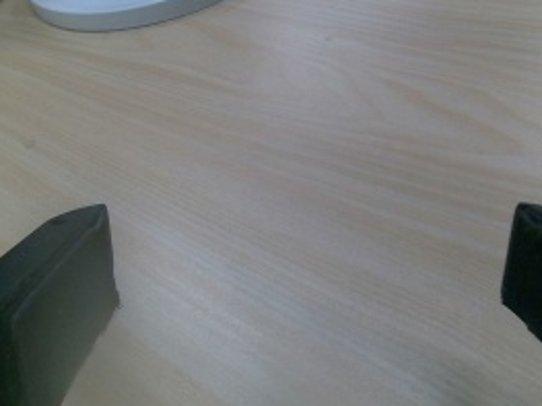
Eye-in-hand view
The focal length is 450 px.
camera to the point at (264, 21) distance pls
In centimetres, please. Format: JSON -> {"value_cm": 25}
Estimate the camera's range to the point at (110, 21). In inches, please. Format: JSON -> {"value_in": 11}
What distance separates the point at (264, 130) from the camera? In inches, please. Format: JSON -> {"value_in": 8}
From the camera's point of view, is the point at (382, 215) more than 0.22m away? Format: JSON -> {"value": false}
